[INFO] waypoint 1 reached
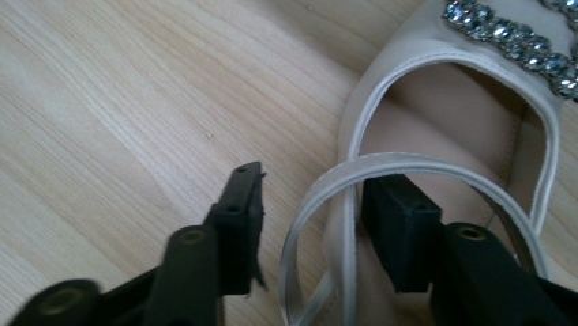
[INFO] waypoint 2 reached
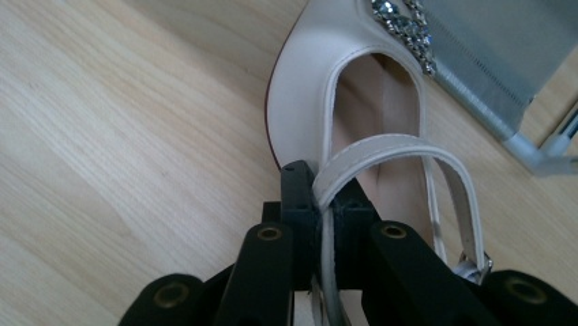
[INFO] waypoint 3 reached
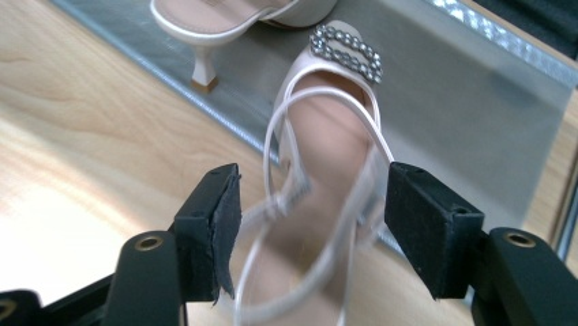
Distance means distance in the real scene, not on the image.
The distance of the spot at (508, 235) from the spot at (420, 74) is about 239 mm.
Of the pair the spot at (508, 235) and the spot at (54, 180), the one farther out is the spot at (54, 180).
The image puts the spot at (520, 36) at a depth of 307 mm.
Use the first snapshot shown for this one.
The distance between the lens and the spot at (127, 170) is 140 mm.
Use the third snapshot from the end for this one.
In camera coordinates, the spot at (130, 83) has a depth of 139 mm.
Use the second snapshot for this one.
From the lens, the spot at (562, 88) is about 193 mm away.
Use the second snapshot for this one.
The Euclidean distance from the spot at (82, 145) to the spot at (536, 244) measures 282 mm.
